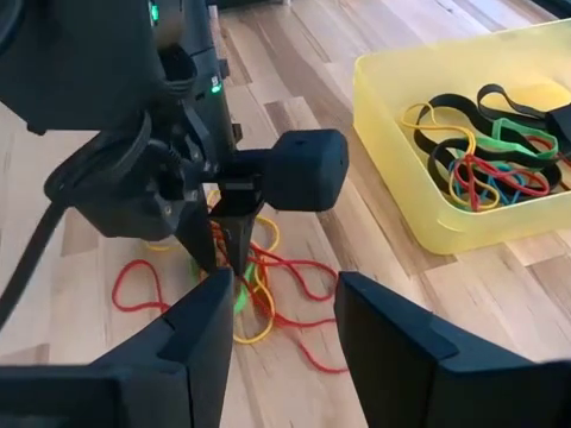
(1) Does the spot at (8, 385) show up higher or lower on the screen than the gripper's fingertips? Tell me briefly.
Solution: The spot at (8, 385) is lower in the image.
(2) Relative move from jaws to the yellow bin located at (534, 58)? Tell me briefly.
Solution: About 10.9 in right, 2.7 in up and 12.8 in forward.
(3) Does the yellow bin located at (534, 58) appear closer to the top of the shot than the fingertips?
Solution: Yes.
